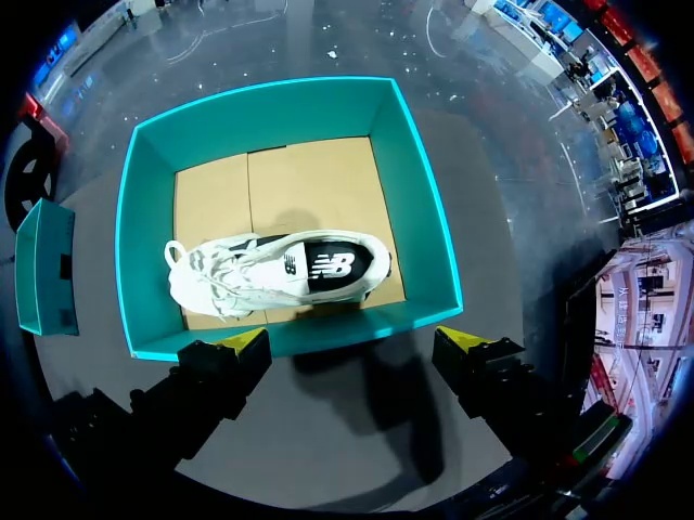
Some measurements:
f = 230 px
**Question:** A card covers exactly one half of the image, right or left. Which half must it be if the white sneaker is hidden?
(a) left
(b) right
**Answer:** (a) left

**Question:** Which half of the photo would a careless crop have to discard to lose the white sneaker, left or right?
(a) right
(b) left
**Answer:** (b) left

